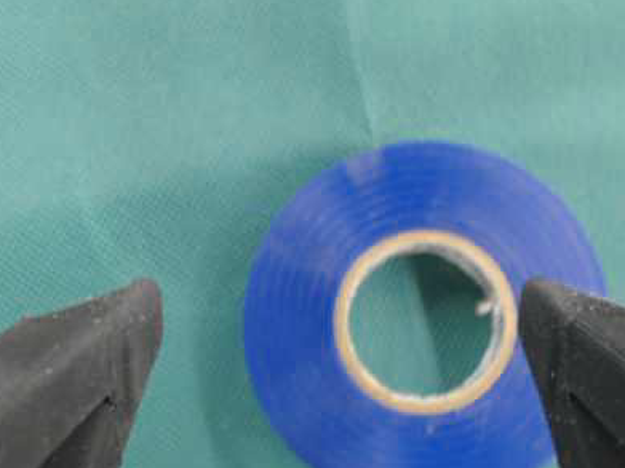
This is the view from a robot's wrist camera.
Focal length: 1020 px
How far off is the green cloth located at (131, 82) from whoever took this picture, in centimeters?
The estimated depth of the green cloth located at (131, 82) from the camera is 23.0cm.
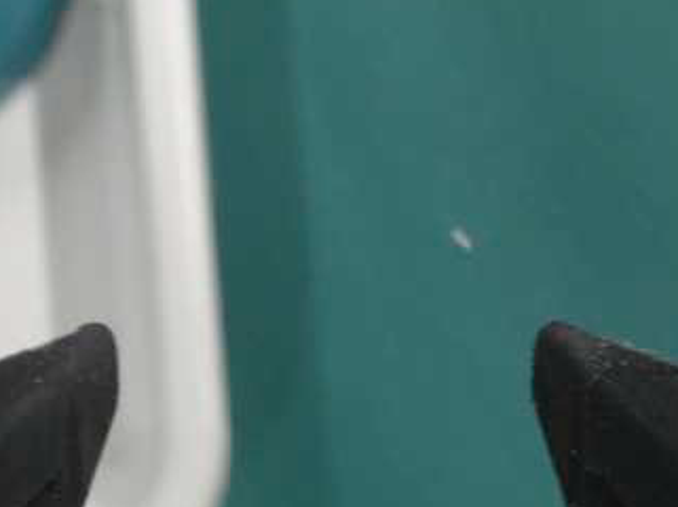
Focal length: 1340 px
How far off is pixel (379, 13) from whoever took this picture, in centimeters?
The estimated depth of pixel (379, 13) from the camera is 27.0cm.
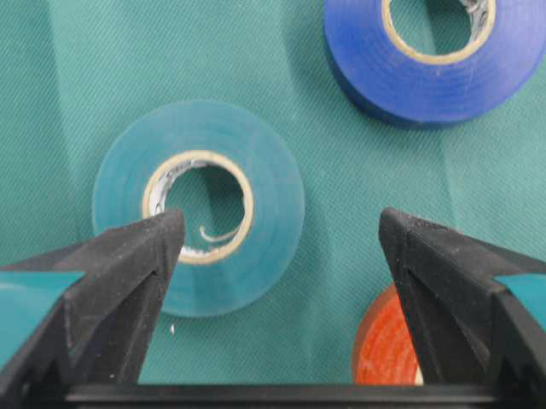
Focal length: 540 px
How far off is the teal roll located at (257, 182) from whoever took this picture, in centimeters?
The estimated depth of the teal roll located at (257, 182) from the camera is 17.9cm.
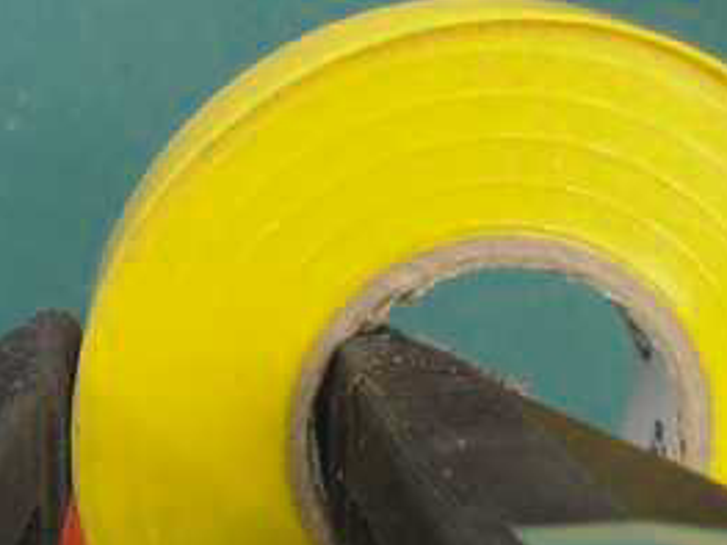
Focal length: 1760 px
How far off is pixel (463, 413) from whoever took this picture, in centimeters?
The estimated depth of pixel (463, 413) from the camera is 11.9cm.
